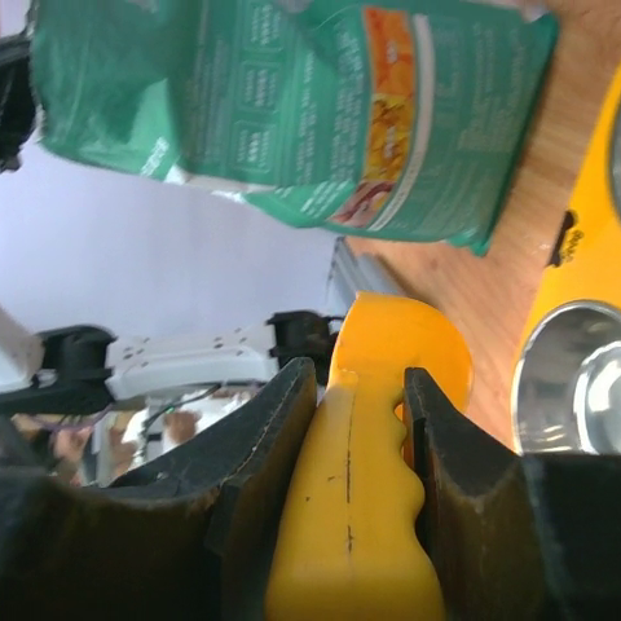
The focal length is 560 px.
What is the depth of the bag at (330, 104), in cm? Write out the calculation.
Actual span ≈ 34.1 cm
Opposite edges: (32, 61), (524, 132)
Span in pixels = sqrt((524 - 32)^2 + (132 - 61)^2) = 497 px
Distance from the camera = focal length * actual span / span in pixels = 560 * 34.1 / 497 = 38.4 cm
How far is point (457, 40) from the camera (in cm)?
39.5
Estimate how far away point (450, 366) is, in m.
0.178
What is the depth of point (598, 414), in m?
0.360
